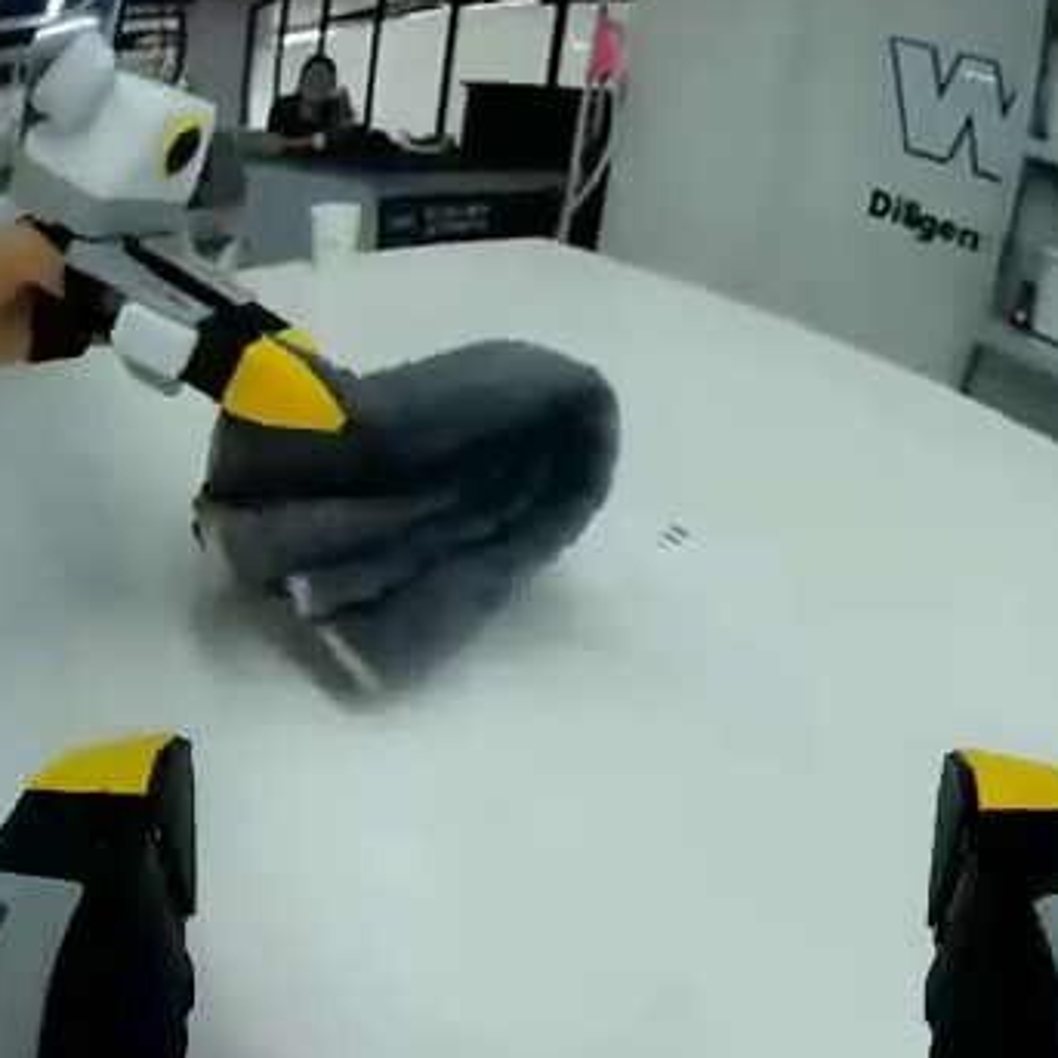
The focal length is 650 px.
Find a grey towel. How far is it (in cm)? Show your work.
Position in the image: (396, 529)
Edges: (275, 594), (539, 347)
Size in the image = sqrt((539 - 275)^2 + (594 - 347)^2) = 362 px
True size: about 15.1 cm
Depth = focal length * true size / size in the image = 650 * 15.1 / 362 = 27.1 cm
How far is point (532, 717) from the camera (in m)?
0.26
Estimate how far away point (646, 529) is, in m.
0.39
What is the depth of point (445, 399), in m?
0.25
